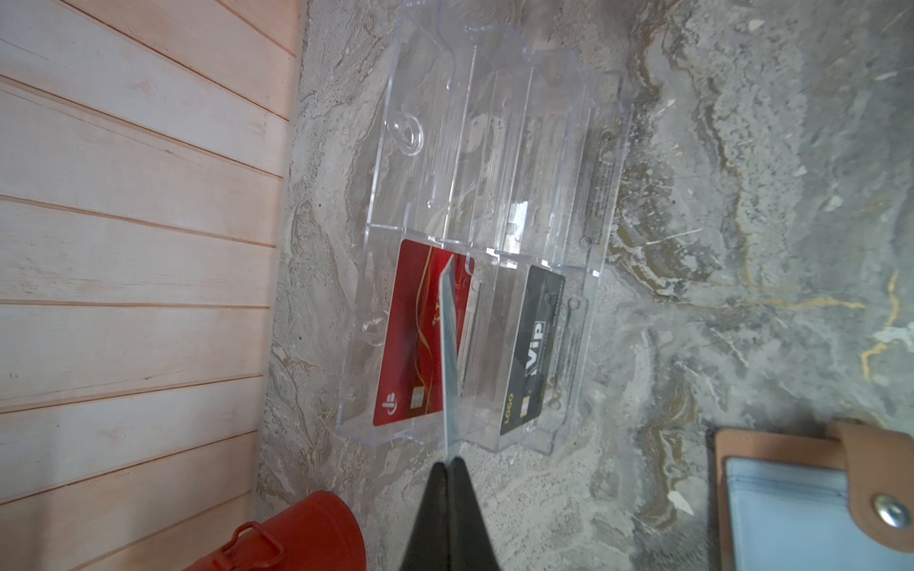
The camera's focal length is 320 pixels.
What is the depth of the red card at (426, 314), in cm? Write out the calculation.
Real span ~ 8.3 cm
Endpoints: (411, 418), (437, 248)
Apparent span = sqrt((437 - 411)**2 + (418 - 248)**2) = 172 px
Depth = focal length * real span / apparent span = 320 * 8.3 / 172 = 15.4 cm
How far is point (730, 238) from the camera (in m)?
0.167
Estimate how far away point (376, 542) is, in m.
0.268
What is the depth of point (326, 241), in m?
0.314
